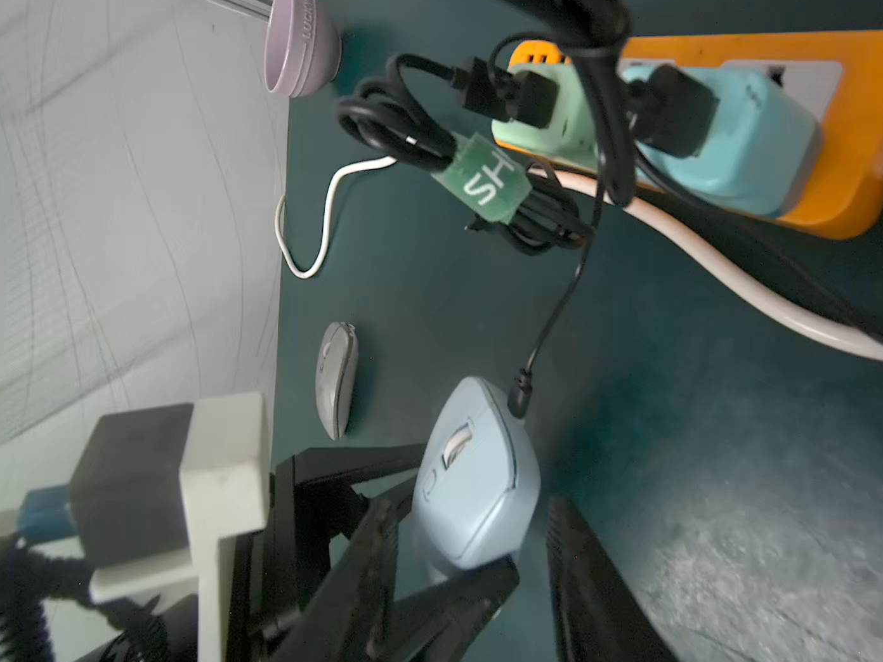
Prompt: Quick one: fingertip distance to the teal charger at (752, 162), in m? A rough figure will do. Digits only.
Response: 0.10

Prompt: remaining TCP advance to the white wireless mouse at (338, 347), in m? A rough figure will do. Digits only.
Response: 0.28

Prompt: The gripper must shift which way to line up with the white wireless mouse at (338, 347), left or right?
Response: left

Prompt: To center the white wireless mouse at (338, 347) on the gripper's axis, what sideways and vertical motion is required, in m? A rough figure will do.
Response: 0.12 left, 0.15 down

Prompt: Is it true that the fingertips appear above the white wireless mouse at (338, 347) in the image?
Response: no

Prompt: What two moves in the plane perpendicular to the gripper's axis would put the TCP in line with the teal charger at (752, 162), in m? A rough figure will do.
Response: 0.07 right, 0.07 up

